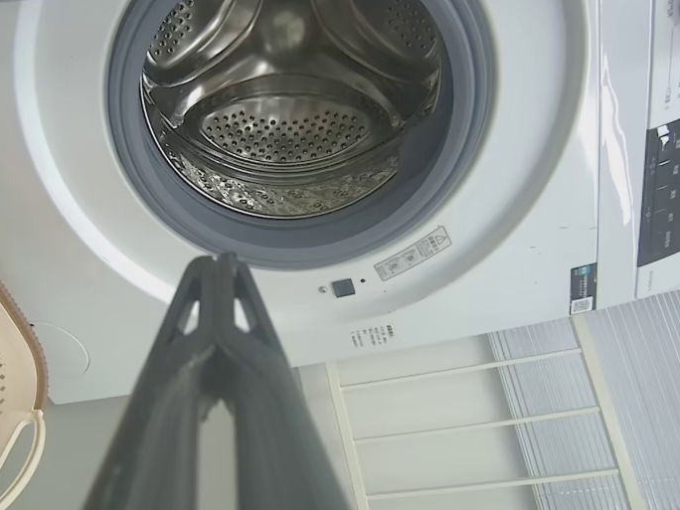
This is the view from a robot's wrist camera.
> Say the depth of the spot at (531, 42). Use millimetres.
429 mm
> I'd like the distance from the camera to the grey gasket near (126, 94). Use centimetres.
42.0 cm
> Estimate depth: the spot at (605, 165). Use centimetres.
49.1 cm
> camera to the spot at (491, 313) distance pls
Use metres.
0.585 m
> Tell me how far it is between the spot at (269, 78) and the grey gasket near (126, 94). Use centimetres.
35.2 cm
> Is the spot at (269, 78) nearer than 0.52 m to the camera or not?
No
